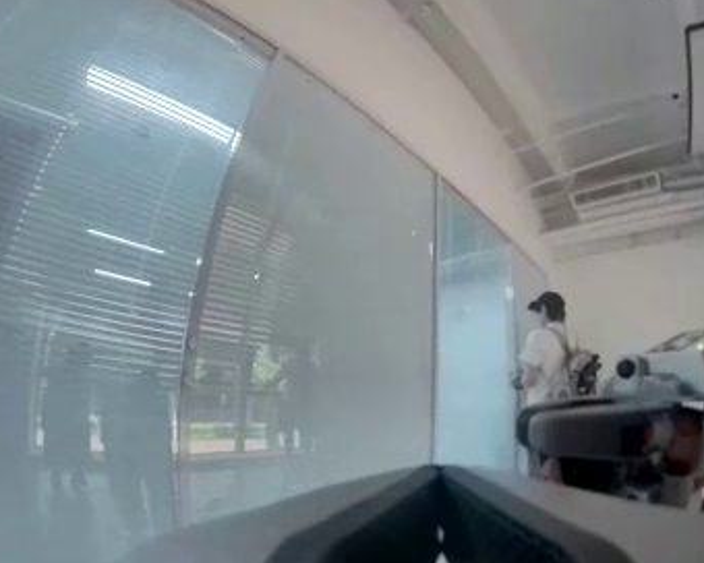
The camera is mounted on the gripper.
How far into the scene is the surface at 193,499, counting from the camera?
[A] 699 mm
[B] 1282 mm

A

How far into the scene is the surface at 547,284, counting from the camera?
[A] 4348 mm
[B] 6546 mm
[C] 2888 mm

C

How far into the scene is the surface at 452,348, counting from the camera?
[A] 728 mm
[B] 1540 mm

B

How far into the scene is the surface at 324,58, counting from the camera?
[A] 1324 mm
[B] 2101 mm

A

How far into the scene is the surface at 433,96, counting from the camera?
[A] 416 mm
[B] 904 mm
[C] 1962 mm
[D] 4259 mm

C

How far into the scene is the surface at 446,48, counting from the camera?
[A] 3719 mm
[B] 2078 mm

B

